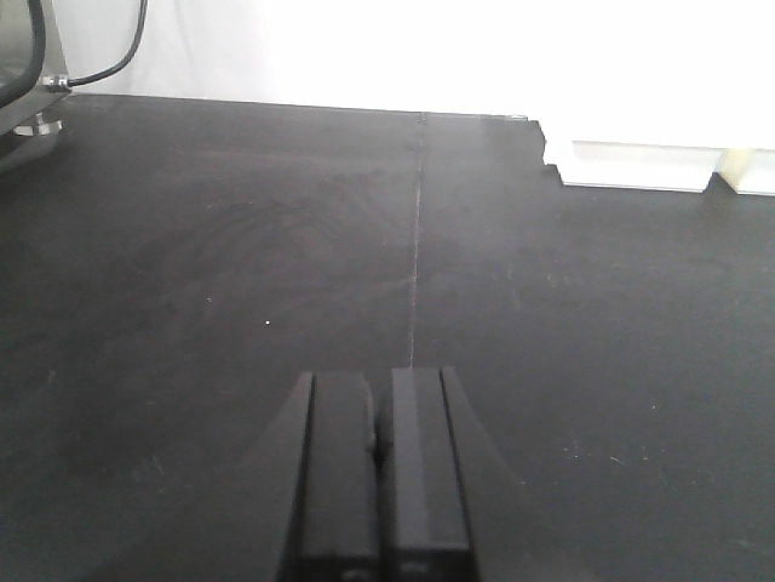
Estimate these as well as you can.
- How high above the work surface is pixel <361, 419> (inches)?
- Its height is 6.6 inches.
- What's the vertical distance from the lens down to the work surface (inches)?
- The camera is at 9.5 inches.
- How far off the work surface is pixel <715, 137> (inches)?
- Its height is 2.4 inches.
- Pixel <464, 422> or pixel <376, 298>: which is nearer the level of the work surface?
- It's pixel <376, 298>.
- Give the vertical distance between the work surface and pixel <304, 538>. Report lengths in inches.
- Its height is 6.7 inches.
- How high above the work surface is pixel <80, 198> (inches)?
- It's 0.0 inches up.
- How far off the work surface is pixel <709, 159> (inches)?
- Its height is 1.5 inches.
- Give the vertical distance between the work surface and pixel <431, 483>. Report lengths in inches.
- Its height is 6.8 inches.
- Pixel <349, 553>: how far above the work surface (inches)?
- Its height is 6.8 inches.
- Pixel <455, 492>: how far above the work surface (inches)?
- It's 6.8 inches up.
